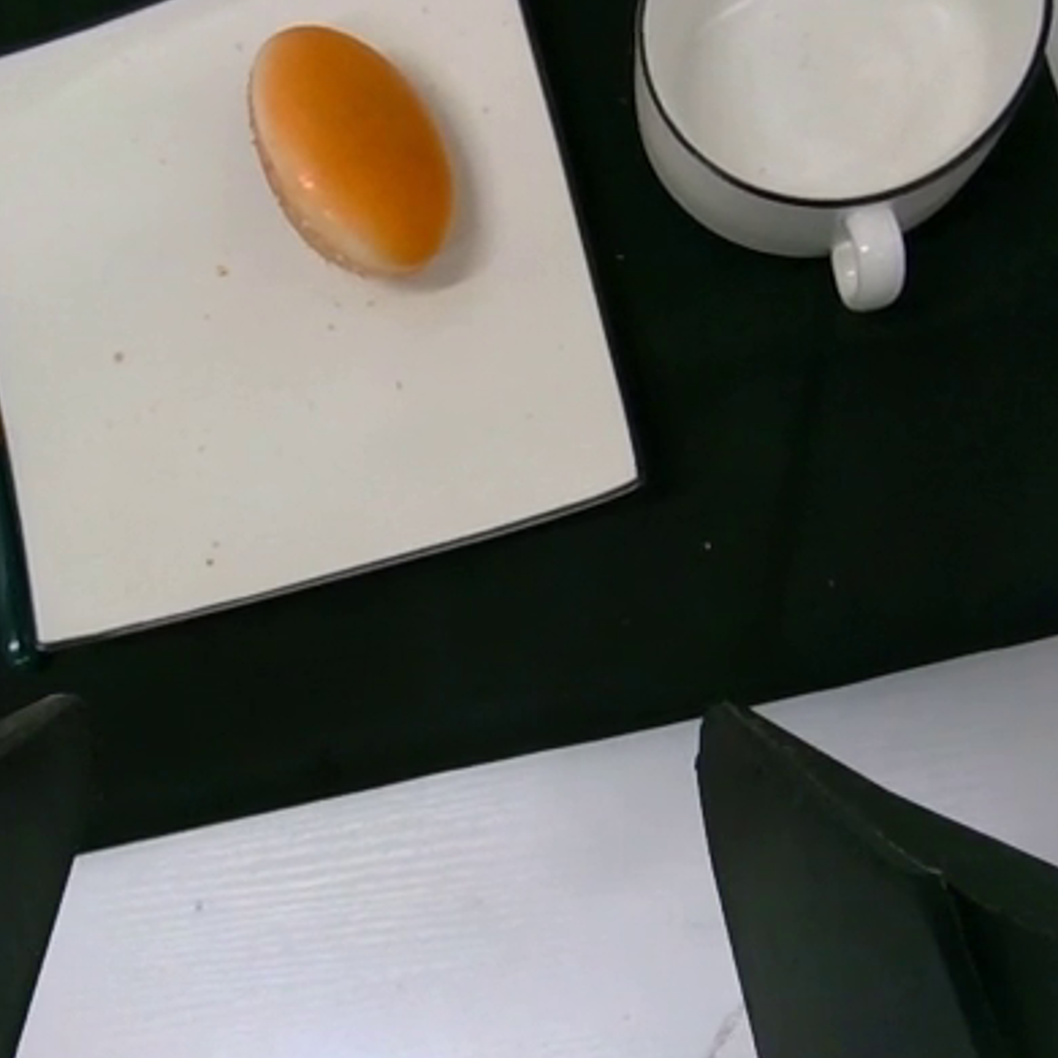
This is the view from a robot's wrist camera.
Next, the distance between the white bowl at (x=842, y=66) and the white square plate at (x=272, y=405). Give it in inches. 8.1 in
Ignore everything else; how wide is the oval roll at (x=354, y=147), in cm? 5.3 cm
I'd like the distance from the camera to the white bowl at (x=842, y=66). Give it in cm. 31.9 cm
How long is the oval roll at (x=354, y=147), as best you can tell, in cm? 8.2 cm
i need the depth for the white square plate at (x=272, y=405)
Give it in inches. 14.2 in
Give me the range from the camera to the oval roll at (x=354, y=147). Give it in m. 0.312 m
